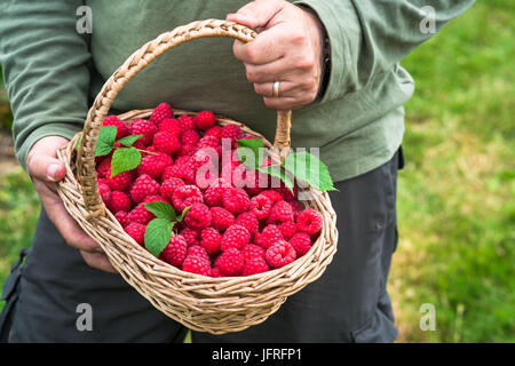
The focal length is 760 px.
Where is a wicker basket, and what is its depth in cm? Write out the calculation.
Location: (157, 273)
Edge pixels: (107, 81), (248, 326)
Apparent span = √((248 - 107)² + (326 - 81)²) = 283 px
Real span ≈ 27.3 cm
Depth = focal length · real span / apparent span = 760 · 27.3 / 283 = 73.3 cm
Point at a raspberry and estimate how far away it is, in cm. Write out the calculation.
Location: (153, 165)
Edge pixels: (137, 170), (171, 158)
Apparent span = √((171 - 137)² + (170 - 158)²) = 36 px
Real span ≈ 3.8 cm
Depth = focal length · real span / apparent span = 760 · 3.8 / 36 = 80.2 cm
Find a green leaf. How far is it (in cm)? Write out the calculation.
Location: (309, 170)
Edge pixels: (286, 156), (335, 189)
Apparent span = √((335 - 286)² + (189 - 156)²) = 59 px
Real span ≈ 6.0 cm
Depth = focal length · real span / apparent span = 760 · 6.0 / 59 = 77.3 cm
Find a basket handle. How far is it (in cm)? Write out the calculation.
Location: (134, 70)
Edge pixels: (77, 159), (246, 26)
Apparent span = √((246 - 77)² + (159 - 26)²) = 215 px
Real span ≈ 20.4 cm
Depth = focal length · real span / apparent span = 760 · 20.4 / 215 = 72.1 cm
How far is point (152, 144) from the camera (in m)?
0.863
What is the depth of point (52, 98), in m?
0.871
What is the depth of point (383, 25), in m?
0.786
